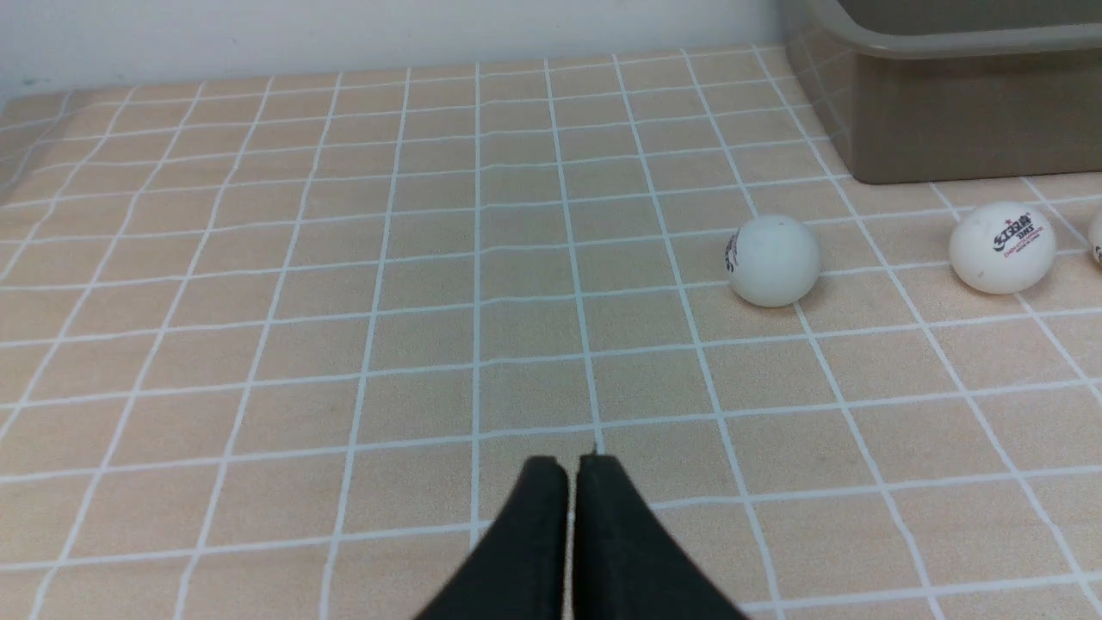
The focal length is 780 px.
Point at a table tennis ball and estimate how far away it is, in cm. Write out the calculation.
Position in the image: (775, 252)
Opposite edges: (725, 261), (820, 261)
Size in the image = 820 − 725 = 95 px
Actual size ≈ 3.9 cm
Distance = focal length × actual size ÷ size in the image = 780 × 3.9 ÷ 95 = 32.0 cm
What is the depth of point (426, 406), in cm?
31.8
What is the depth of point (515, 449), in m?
0.299
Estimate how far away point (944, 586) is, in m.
0.248
